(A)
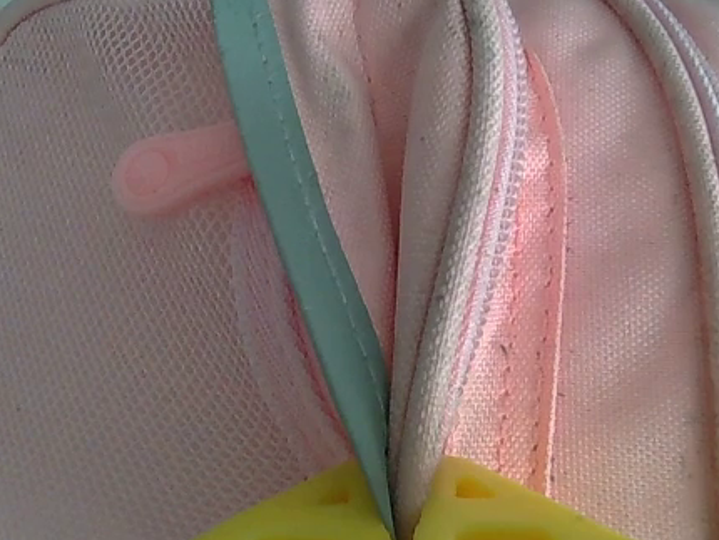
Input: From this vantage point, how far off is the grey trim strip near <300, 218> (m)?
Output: It's roughly 0.089 meters from the lens.
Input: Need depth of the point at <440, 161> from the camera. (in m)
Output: Somewhere near 0.088 meters.
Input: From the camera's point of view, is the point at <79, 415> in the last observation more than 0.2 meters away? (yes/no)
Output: no
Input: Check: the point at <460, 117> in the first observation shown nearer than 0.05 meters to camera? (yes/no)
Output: no
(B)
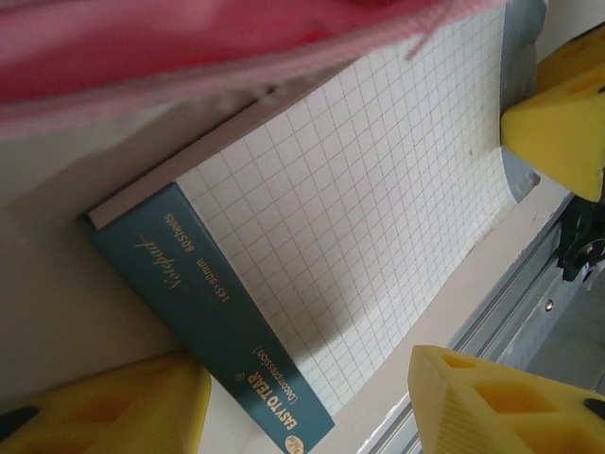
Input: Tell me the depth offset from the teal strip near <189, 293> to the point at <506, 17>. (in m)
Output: Close to 0.050 meters.
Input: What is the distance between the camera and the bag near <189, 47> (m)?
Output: It's about 0.063 meters away.
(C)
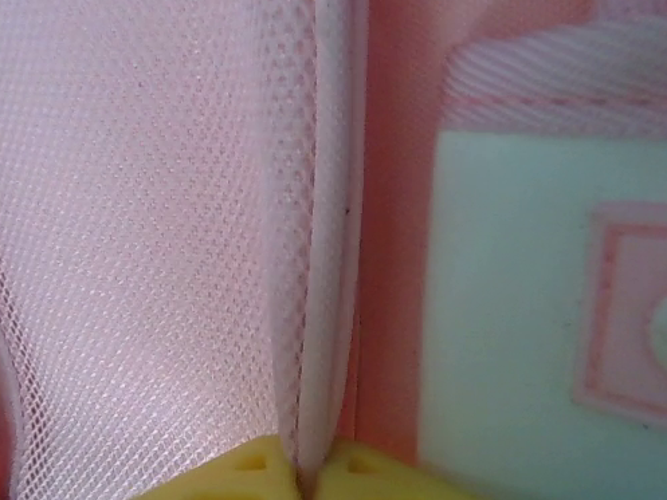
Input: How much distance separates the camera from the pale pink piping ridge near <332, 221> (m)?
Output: About 0.074 meters.
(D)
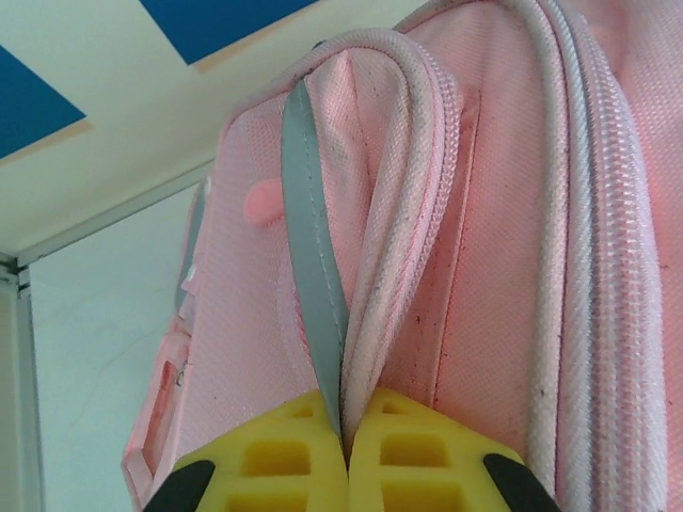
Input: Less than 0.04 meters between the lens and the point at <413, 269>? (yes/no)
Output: no
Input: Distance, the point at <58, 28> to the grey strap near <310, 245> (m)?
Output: Estimated: 0.420 meters.
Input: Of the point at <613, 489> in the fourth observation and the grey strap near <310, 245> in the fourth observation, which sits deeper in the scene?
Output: I'd go with the grey strap near <310, 245> in the fourth observation.
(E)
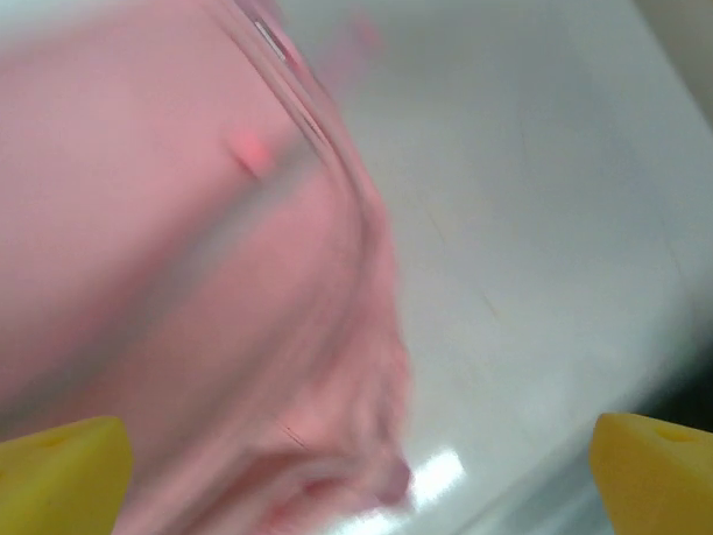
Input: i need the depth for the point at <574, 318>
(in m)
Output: 0.383 meters from the camera.
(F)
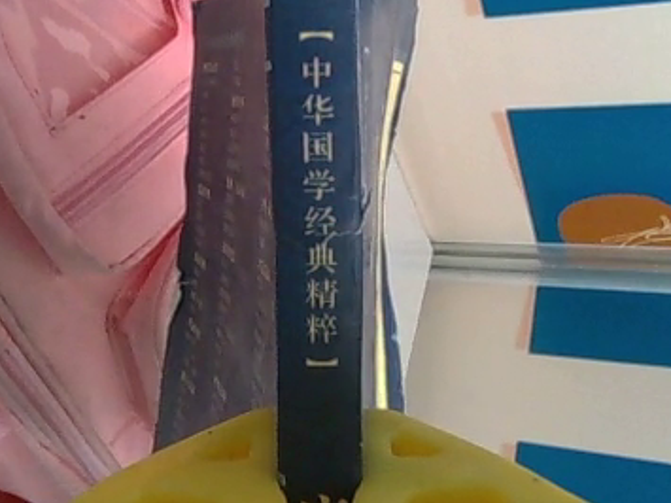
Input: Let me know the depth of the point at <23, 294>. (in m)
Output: 0.241 meters, roughly.
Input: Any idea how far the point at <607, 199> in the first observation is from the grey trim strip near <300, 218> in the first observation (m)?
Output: It's about 0.057 meters.
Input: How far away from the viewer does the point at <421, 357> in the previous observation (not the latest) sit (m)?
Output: Around 0.321 meters.
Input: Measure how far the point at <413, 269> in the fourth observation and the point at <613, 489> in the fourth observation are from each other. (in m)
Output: They're about 0.050 meters apart.
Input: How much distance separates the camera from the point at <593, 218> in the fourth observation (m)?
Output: The depth is 0.083 meters.
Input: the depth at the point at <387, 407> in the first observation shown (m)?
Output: Around 0.083 meters.
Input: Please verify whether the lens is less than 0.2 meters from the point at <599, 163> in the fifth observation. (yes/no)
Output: no
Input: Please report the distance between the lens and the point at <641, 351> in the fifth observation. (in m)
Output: Estimated at 0.398 meters.
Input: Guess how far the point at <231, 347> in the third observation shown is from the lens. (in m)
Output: Estimated at 0.096 meters.
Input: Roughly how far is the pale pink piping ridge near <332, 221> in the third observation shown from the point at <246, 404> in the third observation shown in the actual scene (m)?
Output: Looks like 0.043 meters.
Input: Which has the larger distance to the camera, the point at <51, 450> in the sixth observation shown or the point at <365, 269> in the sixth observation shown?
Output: The point at <51, 450> in the sixth observation shown is the more distant one.
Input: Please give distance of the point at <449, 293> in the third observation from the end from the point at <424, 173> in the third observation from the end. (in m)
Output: Approximately 0.029 meters.
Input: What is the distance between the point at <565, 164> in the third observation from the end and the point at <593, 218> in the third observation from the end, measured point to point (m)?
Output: 0.013 meters
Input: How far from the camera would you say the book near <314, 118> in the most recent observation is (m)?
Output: Maybe 0.067 meters.
